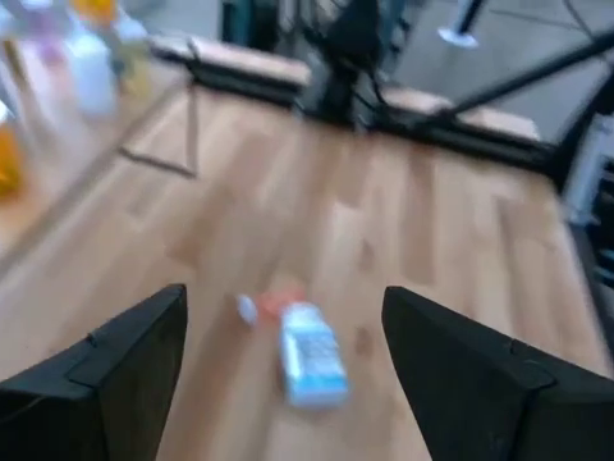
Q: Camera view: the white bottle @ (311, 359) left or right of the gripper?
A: Right
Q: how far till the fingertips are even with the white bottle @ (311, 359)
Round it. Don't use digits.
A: Twenty centimetres
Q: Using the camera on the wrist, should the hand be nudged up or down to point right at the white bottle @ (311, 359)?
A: Down
